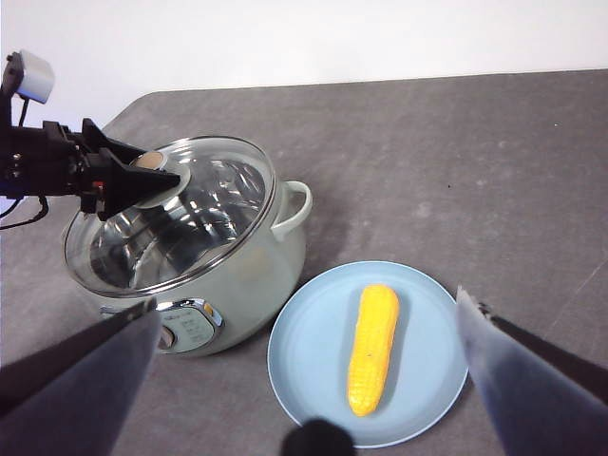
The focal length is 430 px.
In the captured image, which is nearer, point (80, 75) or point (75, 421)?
point (75, 421)

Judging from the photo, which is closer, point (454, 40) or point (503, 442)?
point (503, 442)

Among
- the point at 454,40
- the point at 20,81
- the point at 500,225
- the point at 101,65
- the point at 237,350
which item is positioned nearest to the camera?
the point at 20,81

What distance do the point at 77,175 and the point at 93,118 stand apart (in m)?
0.883

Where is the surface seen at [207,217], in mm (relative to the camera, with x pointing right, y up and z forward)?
(-140, 13, 574)

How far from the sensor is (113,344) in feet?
0.331

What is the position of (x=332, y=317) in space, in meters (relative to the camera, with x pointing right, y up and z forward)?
(0.022, -0.101, 0.472)

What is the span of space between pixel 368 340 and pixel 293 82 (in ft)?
2.115

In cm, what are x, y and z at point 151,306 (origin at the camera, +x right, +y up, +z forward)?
(-4.5, -2.3, 12.2)

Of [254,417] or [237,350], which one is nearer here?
[254,417]

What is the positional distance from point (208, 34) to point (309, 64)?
21.8 cm

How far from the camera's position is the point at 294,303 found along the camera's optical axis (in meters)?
0.479

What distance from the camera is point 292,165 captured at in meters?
0.700

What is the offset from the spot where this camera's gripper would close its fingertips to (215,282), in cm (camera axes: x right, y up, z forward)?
(-9.0, -2.6, 26.5)

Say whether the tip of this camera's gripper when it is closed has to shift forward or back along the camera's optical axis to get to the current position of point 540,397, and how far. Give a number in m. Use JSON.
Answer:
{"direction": "back", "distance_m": 0.040}

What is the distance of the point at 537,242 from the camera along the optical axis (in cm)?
48.1

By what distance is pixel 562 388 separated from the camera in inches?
3.43

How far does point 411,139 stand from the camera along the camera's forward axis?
66.9 cm

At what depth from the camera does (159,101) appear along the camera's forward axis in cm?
101.2

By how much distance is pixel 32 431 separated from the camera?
0.077 metres

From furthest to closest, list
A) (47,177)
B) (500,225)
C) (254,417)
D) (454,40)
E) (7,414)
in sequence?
(454,40) > (500,225) > (254,417) > (47,177) > (7,414)

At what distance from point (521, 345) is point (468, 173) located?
0.521 metres

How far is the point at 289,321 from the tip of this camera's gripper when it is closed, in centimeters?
34.6

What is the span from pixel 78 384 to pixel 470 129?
25.78 inches

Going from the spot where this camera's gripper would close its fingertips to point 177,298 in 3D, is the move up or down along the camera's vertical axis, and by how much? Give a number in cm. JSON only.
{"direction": "down", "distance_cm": 4.1}

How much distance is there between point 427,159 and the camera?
627 millimetres

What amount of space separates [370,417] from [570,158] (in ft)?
1.371
